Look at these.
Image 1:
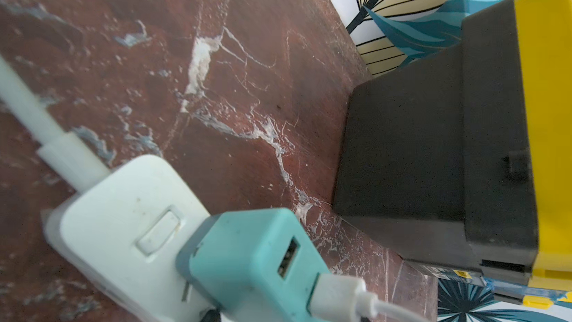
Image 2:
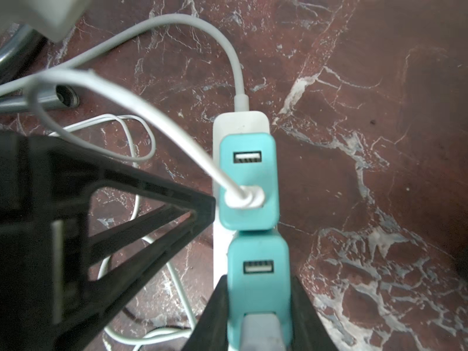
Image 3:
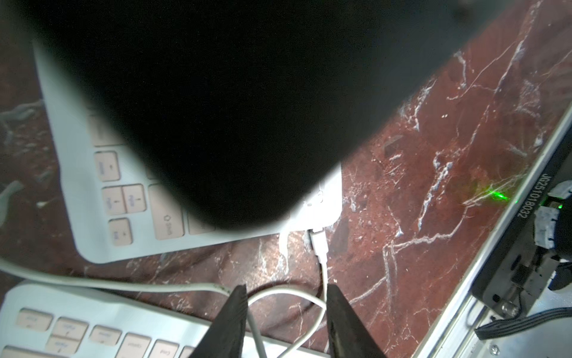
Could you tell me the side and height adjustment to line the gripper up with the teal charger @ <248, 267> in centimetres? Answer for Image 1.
0.9 centimetres left and 4.0 centimetres up
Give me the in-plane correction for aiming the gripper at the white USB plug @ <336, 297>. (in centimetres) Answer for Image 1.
1.7 centimetres right and 2.7 centimetres up
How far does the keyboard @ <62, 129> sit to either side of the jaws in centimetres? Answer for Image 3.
10.9 centimetres left
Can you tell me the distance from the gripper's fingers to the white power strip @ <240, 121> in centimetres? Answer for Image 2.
~9.5 centimetres
